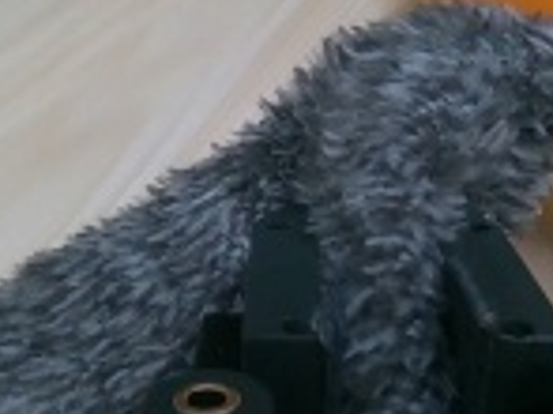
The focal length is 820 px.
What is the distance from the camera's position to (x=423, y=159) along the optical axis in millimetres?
93

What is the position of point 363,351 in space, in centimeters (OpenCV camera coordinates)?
(0.9, 1.5, 8.5)

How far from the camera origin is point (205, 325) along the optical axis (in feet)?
0.295

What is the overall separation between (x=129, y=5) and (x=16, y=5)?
36 mm

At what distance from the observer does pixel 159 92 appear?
0.787 ft

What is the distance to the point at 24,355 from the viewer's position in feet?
0.302

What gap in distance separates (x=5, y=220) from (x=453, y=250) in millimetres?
150

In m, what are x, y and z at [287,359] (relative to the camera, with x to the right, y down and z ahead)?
(0.001, 0.014, 0.076)

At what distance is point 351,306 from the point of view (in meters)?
0.087

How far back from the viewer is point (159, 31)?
0.256m

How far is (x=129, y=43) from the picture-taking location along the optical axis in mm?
253

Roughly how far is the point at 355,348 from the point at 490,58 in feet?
0.131

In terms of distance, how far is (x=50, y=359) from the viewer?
0.300 feet

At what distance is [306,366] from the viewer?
0.251 feet

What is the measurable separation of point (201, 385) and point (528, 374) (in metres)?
0.030

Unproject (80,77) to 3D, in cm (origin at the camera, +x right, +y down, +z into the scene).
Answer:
(-5.8, -3.8, 24.4)
